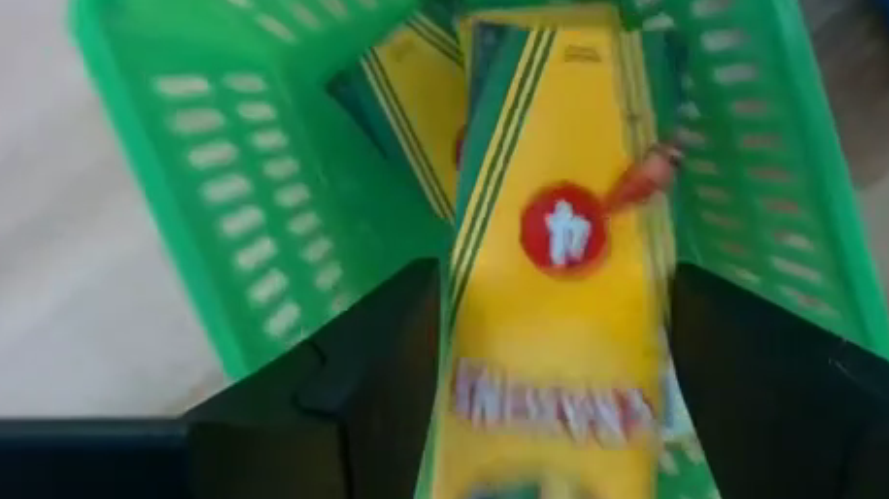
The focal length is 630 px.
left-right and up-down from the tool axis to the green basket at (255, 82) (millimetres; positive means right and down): [-65, -28]
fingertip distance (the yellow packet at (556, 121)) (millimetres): 33
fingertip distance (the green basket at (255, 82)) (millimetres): 85
